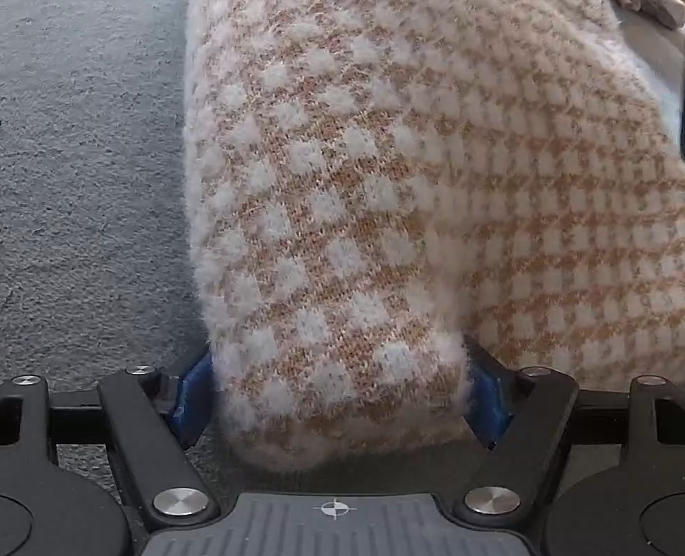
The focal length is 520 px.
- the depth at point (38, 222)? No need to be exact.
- 0.15 m
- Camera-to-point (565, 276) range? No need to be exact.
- 0.16 m
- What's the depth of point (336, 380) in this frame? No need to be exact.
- 0.11 m
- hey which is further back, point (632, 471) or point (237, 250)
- Point (237, 250)
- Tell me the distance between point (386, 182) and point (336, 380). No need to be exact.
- 0.05 m
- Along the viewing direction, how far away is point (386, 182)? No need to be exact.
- 0.12 m
